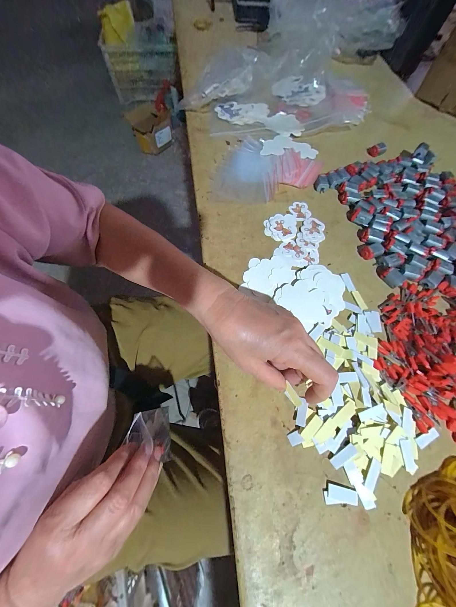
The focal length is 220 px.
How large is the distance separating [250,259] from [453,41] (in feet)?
2.126

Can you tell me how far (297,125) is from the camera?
0.440 m

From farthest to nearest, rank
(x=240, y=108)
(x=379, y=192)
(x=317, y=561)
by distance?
(x=240, y=108) > (x=379, y=192) > (x=317, y=561)

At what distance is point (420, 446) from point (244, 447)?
0.599ft

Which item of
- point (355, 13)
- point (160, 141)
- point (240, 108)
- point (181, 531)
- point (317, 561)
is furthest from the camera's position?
point (160, 141)

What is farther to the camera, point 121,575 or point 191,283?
point 121,575

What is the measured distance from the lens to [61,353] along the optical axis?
248mm

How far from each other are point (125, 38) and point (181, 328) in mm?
2266

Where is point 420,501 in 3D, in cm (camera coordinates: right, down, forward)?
(18.3, 18.9, 20.5)

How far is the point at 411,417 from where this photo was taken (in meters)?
0.233

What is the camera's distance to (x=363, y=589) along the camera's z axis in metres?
0.182

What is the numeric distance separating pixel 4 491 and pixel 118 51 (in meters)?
2.537

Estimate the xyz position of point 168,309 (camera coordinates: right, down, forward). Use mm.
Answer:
(-108, 12, 390)

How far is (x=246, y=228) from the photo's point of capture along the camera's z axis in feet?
1.102

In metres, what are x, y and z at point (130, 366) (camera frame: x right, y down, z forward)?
(-0.167, 0.107, 0.368)

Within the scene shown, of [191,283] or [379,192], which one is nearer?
[191,283]

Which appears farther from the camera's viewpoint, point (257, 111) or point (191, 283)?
point (257, 111)

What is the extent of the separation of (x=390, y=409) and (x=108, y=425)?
14.20 inches

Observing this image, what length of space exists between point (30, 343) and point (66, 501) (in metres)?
0.146

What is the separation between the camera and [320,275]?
300 mm

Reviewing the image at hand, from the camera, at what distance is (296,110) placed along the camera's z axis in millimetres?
457

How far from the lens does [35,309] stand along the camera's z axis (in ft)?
0.738

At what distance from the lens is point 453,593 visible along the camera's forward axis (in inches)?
6.61
